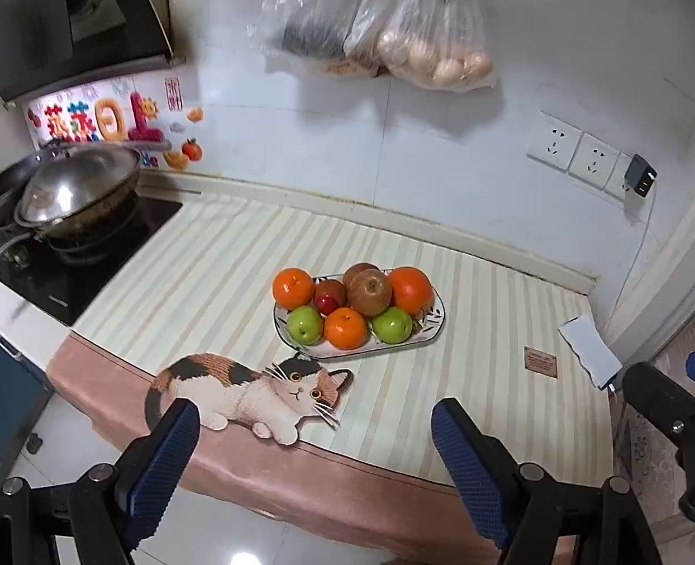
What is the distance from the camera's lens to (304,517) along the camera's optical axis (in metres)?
0.374

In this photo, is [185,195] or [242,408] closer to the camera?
[242,408]

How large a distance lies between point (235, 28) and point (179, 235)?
0.450 meters

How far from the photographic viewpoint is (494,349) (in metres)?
0.545

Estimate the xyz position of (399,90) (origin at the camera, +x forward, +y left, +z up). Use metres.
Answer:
(0.530, -0.097, 0.337)

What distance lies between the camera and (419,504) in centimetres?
35.9

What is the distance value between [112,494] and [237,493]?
1.372 feet

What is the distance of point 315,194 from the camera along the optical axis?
0.732 metres

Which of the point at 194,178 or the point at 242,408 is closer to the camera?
the point at 242,408

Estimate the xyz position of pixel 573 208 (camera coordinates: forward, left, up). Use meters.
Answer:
(0.568, -0.455, 0.154)

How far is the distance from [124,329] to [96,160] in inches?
15.00

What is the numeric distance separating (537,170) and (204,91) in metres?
0.683

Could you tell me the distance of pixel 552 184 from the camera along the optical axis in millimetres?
555

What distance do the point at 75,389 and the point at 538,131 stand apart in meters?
0.890

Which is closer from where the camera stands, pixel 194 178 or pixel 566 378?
pixel 566 378

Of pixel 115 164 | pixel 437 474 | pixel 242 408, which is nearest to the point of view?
pixel 437 474

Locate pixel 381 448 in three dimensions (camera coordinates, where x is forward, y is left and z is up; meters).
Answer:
(0.411, -0.049, -0.216)

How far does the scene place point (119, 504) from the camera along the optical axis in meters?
0.054

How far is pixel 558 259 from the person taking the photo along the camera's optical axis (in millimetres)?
658

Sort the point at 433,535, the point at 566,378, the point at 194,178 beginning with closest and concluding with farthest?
the point at 433,535
the point at 566,378
the point at 194,178

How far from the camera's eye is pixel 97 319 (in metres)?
0.493

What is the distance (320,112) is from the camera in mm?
596

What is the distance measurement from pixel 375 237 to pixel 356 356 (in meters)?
0.296
